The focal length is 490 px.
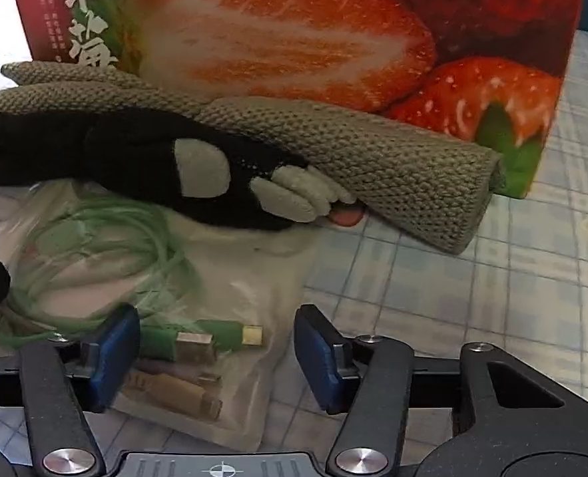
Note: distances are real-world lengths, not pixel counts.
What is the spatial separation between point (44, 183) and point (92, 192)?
0.032m

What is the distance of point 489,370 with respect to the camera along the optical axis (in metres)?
0.087

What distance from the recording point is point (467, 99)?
0.682 feet

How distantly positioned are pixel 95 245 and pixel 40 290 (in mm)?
31

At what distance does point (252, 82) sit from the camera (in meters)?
0.239

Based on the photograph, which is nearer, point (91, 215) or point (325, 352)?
point (325, 352)

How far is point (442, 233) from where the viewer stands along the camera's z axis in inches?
7.73

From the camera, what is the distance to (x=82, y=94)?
0.228 metres

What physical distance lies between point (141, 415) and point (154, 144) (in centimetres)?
11.0

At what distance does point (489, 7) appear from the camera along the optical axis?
17.5cm

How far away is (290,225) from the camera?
0.722ft

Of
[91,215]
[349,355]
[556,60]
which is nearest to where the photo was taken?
[349,355]

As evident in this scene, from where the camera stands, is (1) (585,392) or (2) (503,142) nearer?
(1) (585,392)

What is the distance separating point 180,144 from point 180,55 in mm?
71

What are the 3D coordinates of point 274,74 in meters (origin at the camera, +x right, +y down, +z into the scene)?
(-0.008, -0.079, 0.231)

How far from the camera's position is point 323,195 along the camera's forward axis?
0.199 metres

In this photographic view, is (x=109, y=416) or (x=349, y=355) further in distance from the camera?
(x=109, y=416)

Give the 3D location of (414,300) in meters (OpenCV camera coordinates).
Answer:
(0.049, 0.025, 0.196)

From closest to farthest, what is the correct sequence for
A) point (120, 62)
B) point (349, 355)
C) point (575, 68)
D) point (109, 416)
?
point (349, 355)
point (109, 416)
point (120, 62)
point (575, 68)

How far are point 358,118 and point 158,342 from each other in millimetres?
121

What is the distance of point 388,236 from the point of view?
220 mm

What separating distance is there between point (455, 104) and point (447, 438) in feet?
0.462

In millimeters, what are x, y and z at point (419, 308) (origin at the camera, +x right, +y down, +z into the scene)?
(50, 28, 193)
